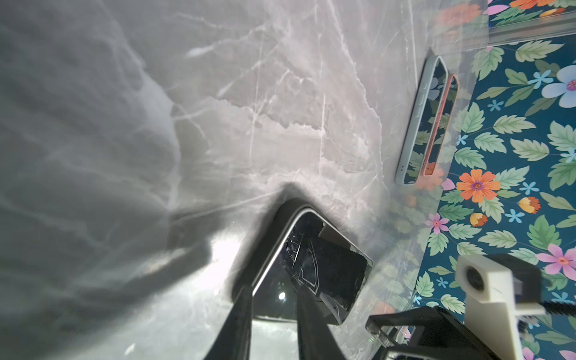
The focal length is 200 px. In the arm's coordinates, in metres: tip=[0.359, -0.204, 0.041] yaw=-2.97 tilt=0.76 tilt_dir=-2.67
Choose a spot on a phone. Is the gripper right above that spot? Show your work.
Phone: at (337, 271)
Spot straight below the gripper: (239, 265)
Error right in the picture ≈ 0.085 m
Error up in the picture ≈ -0.038 m
Picture right, in the arm's axes = (cos(yaw), sin(yaw)) = (cos(-2.97), sin(-2.97)) = (-0.985, -0.171)
Picture up, in the arm's axes = (-sin(yaw), cos(yaw)) = (0.171, -0.985)
Move = error right * picture right + error up * picture up = 0.085 * (-0.985, -0.171) + (-0.038) * (0.171, -0.985) = (-0.090, 0.023) m
New position = tip + move = (0.359, -0.204) + (-0.090, 0.023) = (0.269, -0.181) m
Distance to move = sqrt((-0.090)^2 + 0.023^2) = 0.093 m
Lined up (within 0.02 m)? 0.093 >= 0.02, so no
